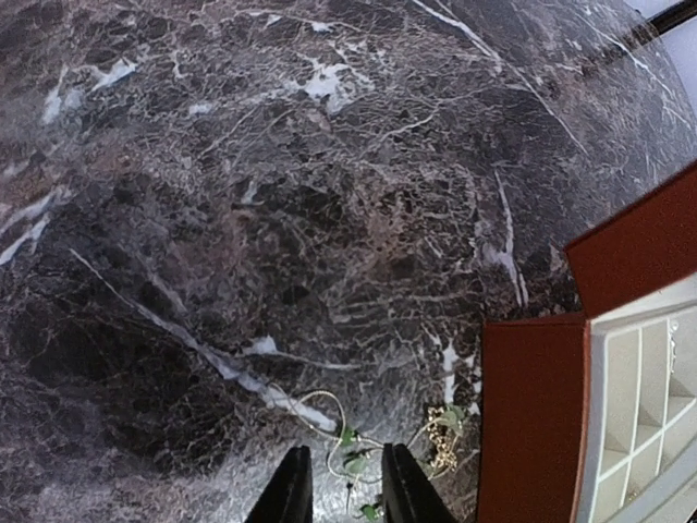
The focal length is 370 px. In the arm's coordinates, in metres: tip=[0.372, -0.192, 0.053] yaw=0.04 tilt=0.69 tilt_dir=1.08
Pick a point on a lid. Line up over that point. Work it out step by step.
Lid: pixel (643, 251)
Where the gripper would land: (307, 426)
Error right in the picture: about 0.079 m
Error up in the picture: about 0.054 m
Picture right, in the arm's axes = (cos(yaw), sin(yaw)) = (cos(0.04), sin(0.04)) = (0.999, 0.040)
Picture up, in the arm's axes = (-sin(yaw), cos(yaw)) = (-0.040, 0.999)
Move = error right * picture right + error up * picture up = 0.079 * (0.999, 0.040) + 0.054 * (-0.040, 0.999) = (0.077, 0.057) m
Target = tip + move = (0.372, -0.192) + (0.077, 0.057) = (0.449, -0.135) m
Length of the move = sqrt(0.077^2 + 0.057^2) = 0.096 m
Lined up already (within 0.02 m)? 0.096 >= 0.02, so no
